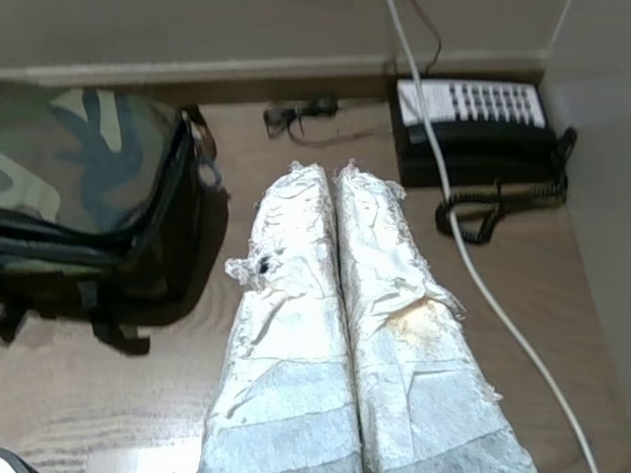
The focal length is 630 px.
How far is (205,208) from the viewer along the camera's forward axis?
85.0cm

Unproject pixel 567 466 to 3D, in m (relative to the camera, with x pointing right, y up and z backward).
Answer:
(0.268, -0.245, -0.696)

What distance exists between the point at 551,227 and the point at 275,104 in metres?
0.417

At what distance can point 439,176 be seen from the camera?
2.785 feet

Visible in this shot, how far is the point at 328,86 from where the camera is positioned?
3.011ft

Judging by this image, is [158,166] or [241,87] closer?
[158,166]

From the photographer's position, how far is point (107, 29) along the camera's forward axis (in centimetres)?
82.1

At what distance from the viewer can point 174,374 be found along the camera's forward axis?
0.736 meters

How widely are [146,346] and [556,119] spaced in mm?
617

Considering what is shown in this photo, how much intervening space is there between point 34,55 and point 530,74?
69.6cm

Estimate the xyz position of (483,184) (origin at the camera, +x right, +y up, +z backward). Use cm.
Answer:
(22.2, 6.9, -86.0)

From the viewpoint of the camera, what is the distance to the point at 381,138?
0.910 meters

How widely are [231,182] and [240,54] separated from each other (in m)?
0.177

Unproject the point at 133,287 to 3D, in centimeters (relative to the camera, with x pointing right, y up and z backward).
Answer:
(-20.3, -5.7, -70.1)

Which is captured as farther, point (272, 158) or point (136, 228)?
point (272, 158)

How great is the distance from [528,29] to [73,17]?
60.1cm

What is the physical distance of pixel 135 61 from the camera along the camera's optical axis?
2.865 ft

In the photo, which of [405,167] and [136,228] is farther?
[405,167]

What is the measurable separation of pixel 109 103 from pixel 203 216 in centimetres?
20.4

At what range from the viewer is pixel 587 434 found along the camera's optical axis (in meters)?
0.712

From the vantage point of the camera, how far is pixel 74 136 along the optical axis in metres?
0.685
